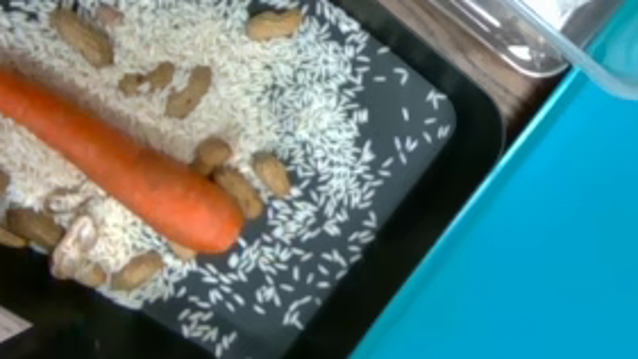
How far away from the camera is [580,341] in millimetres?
399

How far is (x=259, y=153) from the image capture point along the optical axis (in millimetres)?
351

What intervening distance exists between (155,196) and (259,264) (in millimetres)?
67

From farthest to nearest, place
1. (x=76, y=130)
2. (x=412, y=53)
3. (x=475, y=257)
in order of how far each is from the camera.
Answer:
(x=475, y=257), (x=412, y=53), (x=76, y=130)

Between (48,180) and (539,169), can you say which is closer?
(48,180)

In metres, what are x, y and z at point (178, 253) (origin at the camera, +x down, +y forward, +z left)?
(0.033, 0.361, 0.062)

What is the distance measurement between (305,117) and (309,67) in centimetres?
2.4

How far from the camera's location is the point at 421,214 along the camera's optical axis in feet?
1.19

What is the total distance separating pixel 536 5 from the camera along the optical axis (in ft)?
1.06

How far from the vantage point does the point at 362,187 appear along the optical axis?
0.36 meters

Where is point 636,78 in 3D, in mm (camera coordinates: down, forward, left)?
(-39, 273, -125)

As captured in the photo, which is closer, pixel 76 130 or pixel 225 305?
pixel 76 130

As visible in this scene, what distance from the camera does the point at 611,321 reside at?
39.8 cm

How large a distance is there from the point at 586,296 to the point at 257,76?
0.21m

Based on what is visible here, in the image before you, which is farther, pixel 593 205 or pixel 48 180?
pixel 593 205

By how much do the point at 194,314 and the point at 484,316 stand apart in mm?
145

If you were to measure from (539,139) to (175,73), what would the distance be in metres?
0.18

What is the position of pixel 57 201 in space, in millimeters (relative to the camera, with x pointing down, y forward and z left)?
(8, 342, 109)

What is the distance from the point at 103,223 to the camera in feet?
1.14

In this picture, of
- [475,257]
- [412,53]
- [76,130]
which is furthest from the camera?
[475,257]

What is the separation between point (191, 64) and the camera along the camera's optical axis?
33.8 cm

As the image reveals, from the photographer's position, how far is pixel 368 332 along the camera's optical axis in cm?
36.9
